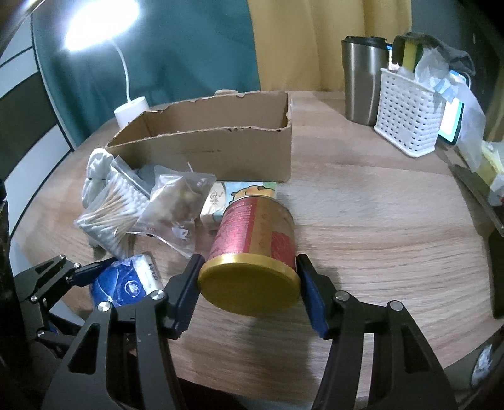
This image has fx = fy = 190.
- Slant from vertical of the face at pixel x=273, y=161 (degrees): 3
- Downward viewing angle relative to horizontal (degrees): 48
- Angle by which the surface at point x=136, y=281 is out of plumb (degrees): 79
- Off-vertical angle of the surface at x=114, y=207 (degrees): 60
